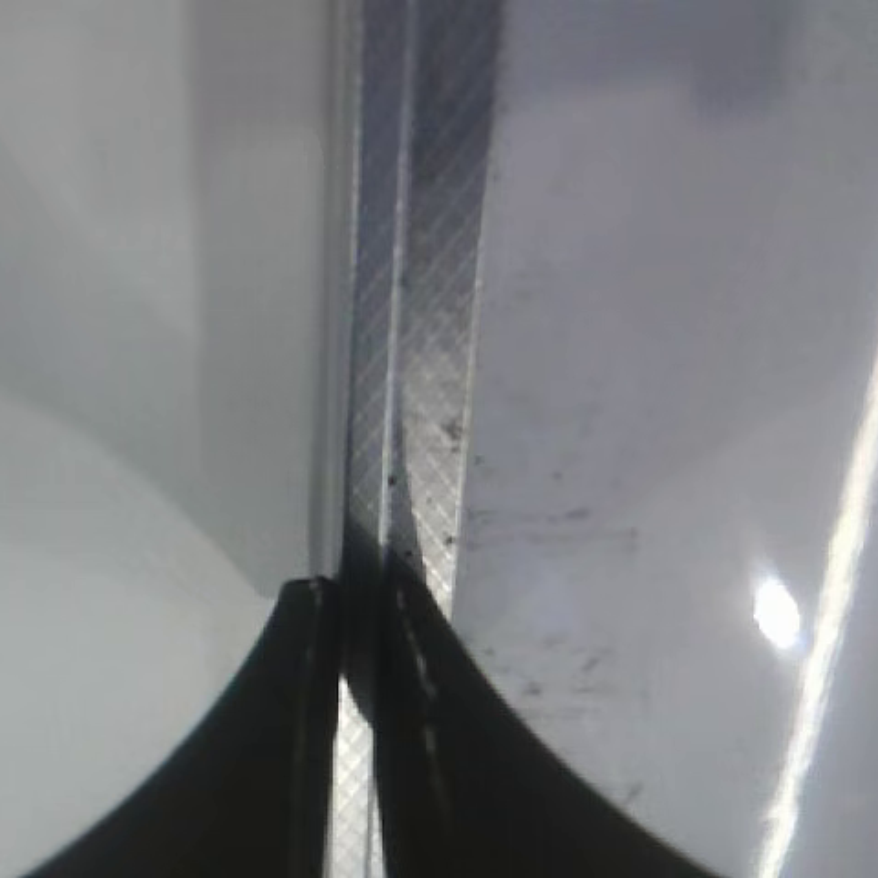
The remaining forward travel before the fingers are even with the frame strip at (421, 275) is 0.7 cm.
